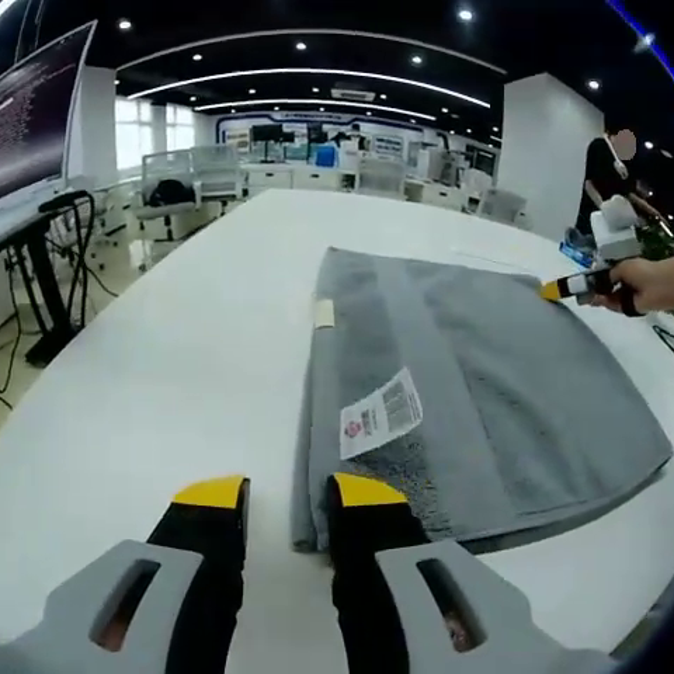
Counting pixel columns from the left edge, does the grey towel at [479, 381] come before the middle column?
no

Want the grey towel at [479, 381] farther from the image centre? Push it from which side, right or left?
left

